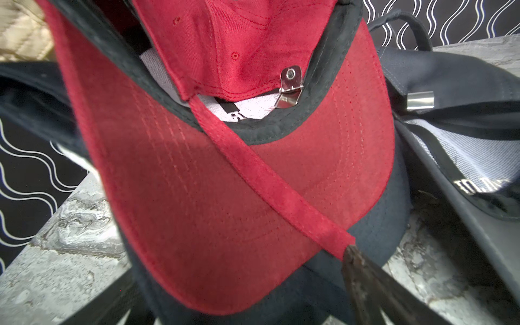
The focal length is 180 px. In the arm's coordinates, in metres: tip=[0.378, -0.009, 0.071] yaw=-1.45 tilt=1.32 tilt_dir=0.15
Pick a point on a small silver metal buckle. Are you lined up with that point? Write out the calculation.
Small silver metal buckle: pixel (291, 80)
Going straight down, the gripper lands at: (268, 291)
Gap right in the picture ≈ 0.033 m
Gap up in the picture ≈ 0.092 m
Picture right, in the arm's axes = (cos(yaw), sin(yaw)) = (cos(-1.45), sin(-1.45)) = (0.121, -0.993)
Picture up, in the arm's axes = (-sin(yaw), cos(yaw)) = (0.993, 0.121)
Move = gap right * picture right + gap up * picture up = 0.033 * (0.121, -0.993) + 0.092 * (0.993, 0.121) = (0.095, -0.022) m
Goal = tip + move = (0.378, -0.009) + (0.095, -0.022) = (0.473, -0.031) m
Length of the move = sqrt(0.095^2 + (-0.022)^2) = 0.098 m
Lined up (within 0.02 m)? 0.098 >= 0.02, so no
